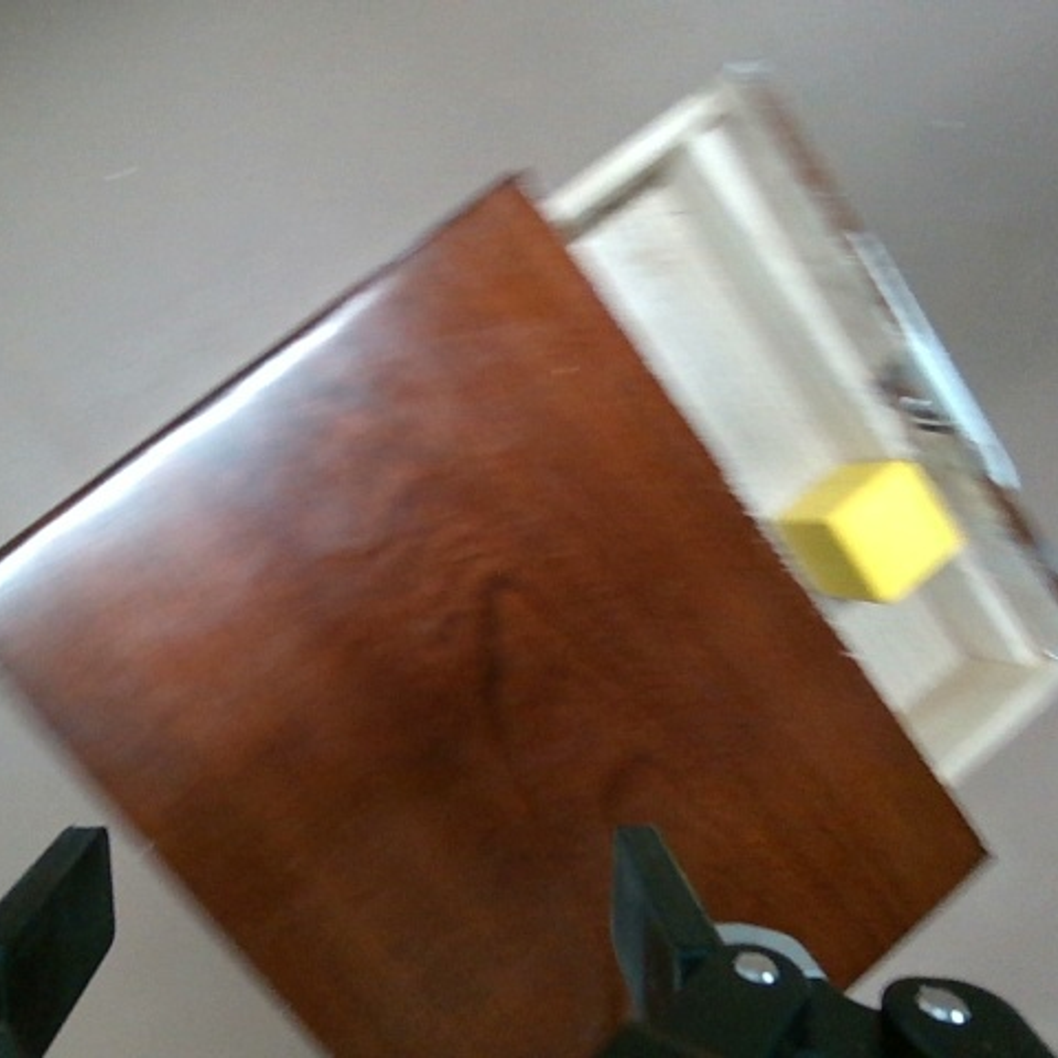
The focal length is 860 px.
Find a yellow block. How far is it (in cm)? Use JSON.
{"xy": [873, 530], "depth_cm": 39.3}
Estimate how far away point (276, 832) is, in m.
0.31
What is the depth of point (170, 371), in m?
0.50
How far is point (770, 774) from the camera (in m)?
0.33
